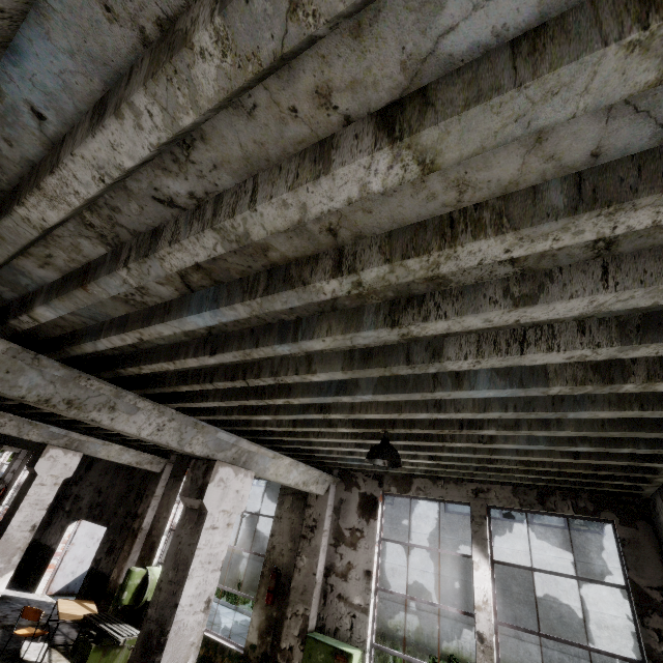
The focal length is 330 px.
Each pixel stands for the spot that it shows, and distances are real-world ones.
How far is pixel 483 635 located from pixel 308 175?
21.9 ft

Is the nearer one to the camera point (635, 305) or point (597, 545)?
point (635, 305)

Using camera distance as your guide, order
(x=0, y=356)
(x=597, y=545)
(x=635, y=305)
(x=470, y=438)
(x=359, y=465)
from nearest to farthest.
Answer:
(x=635, y=305) < (x=0, y=356) < (x=470, y=438) < (x=359, y=465) < (x=597, y=545)

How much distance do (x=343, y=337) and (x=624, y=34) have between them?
1761mm

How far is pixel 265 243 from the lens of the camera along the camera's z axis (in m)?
1.85

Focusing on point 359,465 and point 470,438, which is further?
point 359,465

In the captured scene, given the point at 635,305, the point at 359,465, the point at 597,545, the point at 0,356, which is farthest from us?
the point at 597,545

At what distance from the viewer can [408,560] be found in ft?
47.4

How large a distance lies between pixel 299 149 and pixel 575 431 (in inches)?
131

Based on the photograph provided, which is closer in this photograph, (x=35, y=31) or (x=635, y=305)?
(x=35, y=31)

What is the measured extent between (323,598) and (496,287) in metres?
6.99

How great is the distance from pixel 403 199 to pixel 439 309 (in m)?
0.71

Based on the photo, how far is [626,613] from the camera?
420 inches

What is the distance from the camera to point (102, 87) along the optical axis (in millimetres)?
1271

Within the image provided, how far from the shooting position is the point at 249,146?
138 cm

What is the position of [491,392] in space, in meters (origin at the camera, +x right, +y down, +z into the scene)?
(1.26, 0.48, 2.61)

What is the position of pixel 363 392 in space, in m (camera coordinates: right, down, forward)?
(0.30, 0.58, 3.15)

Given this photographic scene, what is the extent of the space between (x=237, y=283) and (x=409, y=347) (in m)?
1.31

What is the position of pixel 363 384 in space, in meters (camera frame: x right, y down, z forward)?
(0.30, 0.51, 3.17)

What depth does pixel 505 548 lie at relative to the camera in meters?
13.0

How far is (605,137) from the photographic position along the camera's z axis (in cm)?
113

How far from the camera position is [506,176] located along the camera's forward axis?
51.2 inches

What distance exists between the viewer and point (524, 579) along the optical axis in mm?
12273
